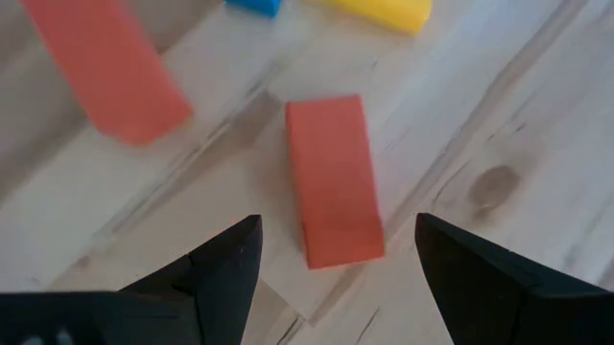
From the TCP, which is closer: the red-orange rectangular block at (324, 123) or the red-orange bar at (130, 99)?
The red-orange rectangular block.

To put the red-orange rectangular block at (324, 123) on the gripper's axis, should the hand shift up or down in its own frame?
Up.

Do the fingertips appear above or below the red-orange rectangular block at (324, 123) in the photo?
Below.

